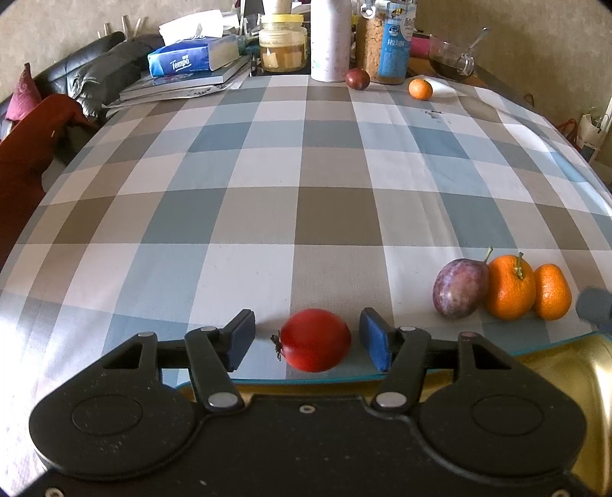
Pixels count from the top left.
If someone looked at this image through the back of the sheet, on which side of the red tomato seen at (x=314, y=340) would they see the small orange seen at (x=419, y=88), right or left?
left
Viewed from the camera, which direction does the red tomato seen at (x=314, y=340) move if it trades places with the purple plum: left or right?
right
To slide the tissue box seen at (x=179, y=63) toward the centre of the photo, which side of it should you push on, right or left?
left
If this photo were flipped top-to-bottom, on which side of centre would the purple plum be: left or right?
right
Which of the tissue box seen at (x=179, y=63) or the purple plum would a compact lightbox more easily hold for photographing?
the purple plum
